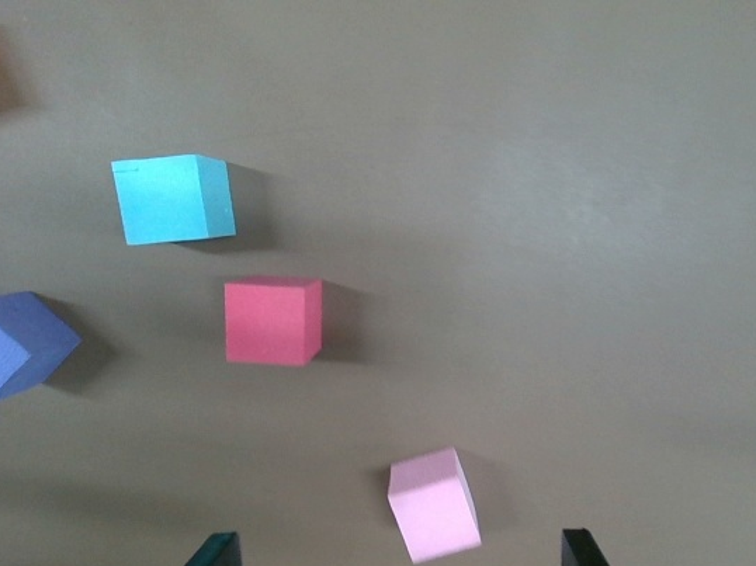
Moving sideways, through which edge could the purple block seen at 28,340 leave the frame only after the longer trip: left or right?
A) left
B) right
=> B) right
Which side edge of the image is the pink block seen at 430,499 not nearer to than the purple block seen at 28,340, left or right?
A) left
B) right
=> A) left
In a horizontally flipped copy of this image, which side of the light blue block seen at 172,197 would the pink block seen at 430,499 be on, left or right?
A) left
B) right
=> A) left
